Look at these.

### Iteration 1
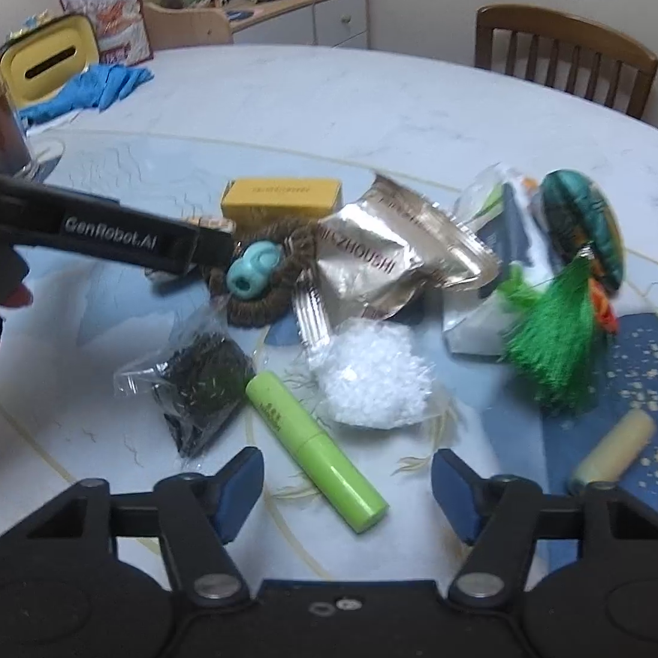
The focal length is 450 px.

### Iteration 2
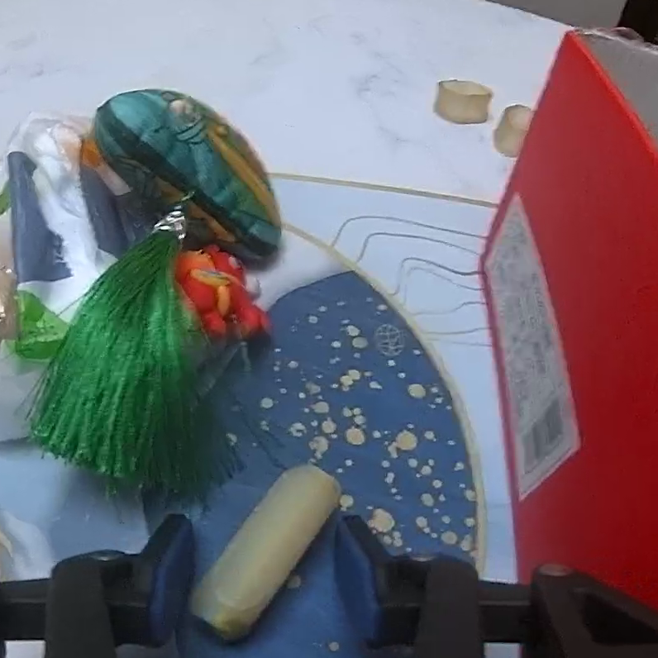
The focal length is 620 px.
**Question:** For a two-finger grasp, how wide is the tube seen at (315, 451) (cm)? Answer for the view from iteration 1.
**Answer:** 1.8 cm

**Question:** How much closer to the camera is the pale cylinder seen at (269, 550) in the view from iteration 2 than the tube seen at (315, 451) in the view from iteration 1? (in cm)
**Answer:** 2.4 cm

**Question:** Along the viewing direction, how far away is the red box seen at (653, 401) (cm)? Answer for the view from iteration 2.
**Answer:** 11.0 cm

